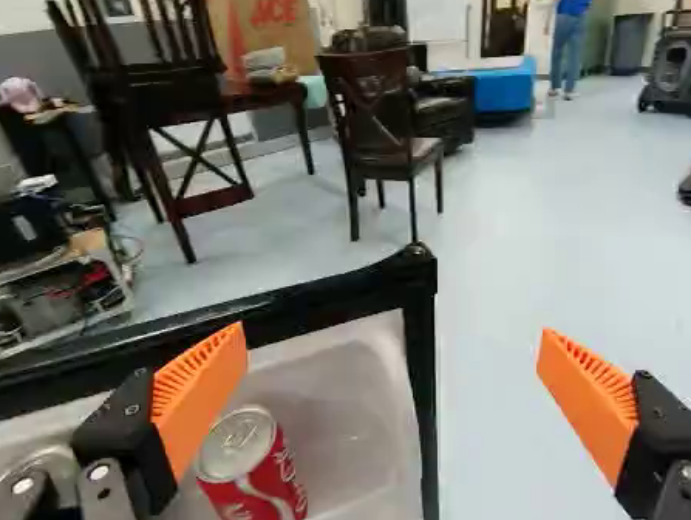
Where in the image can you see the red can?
[255, 486]

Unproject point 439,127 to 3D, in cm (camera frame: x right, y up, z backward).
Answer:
(73.4, 101.6, -273.2)

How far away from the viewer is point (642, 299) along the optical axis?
1.246m

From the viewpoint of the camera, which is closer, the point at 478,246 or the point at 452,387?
the point at 452,387

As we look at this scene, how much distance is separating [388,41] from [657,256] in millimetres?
2429

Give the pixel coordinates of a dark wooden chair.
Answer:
(381, 123)

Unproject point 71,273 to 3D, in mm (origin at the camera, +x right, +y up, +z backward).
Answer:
(-961, -46, -1448)

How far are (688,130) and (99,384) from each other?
4407mm

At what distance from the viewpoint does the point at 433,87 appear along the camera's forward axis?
2908mm

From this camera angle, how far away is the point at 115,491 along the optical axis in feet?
0.348

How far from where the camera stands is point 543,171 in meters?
2.491

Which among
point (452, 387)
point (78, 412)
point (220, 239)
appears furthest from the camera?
point (220, 239)

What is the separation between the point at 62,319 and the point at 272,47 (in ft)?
5.528

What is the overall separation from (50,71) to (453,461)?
138.10 inches

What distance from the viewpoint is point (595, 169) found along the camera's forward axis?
94.27 inches

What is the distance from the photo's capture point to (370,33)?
9.129 feet

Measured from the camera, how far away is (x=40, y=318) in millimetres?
1470

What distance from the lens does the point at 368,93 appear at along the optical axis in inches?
61.94

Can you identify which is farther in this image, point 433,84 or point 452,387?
point 433,84

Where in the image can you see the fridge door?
(421, 330)

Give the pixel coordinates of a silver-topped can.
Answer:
(64, 474)
